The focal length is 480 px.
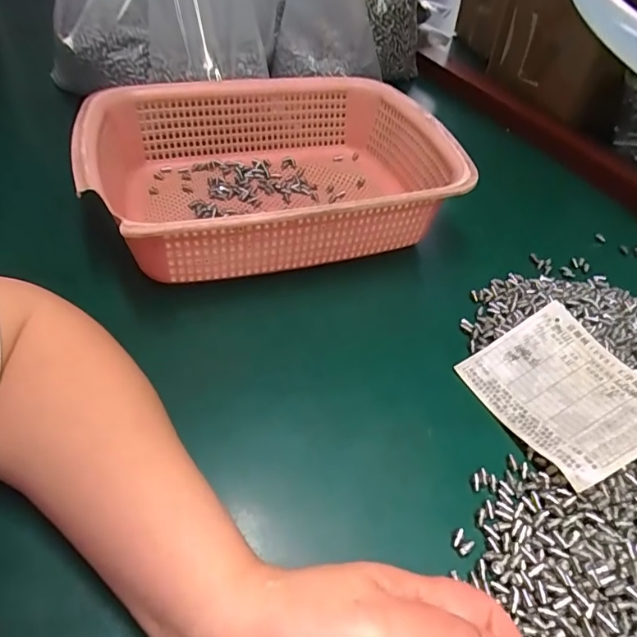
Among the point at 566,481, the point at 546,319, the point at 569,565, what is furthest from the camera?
the point at 546,319

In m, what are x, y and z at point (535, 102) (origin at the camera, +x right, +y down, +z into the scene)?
(0.274, -0.272, 0.608)

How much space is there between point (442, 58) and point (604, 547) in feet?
2.455

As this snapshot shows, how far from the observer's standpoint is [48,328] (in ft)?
0.820

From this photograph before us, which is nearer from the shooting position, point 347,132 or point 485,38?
point 347,132

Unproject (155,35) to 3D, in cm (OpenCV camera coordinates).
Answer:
(-20.4, -35.4, 60.4)

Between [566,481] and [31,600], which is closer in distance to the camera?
[31,600]

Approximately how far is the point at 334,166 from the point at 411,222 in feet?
0.562

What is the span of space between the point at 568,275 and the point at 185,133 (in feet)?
1.266

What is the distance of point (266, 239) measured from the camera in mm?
344

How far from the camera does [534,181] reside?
2.038 feet

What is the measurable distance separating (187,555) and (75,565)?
3.16 inches

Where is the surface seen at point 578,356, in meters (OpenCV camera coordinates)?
(0.174, 0.026, 0.323)

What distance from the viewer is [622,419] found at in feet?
0.941

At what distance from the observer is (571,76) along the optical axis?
0.554 metres

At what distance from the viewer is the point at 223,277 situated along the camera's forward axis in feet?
1.209

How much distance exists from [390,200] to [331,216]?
4.4cm

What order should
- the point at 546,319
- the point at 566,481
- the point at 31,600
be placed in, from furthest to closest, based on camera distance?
the point at 546,319
the point at 566,481
the point at 31,600

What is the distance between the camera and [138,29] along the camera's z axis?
57.1cm

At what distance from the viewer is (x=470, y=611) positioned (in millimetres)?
191

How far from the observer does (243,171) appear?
0.495m

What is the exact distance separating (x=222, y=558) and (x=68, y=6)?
0.667m

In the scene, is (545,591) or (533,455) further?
(533,455)
